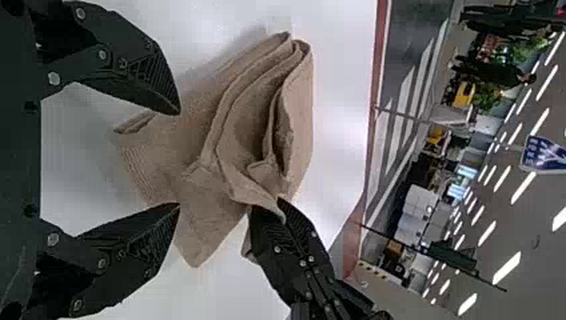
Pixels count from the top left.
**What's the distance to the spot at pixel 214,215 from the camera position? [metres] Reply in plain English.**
Depth: 0.29 m.

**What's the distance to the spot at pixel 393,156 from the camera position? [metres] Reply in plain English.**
Depth: 5.50 m.

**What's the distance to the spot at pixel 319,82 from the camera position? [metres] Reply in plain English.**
Depth: 0.42 m.

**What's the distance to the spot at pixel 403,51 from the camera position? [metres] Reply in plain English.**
Depth: 3.65 m.

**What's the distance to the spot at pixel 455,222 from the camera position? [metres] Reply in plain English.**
Depth: 7.45 m.

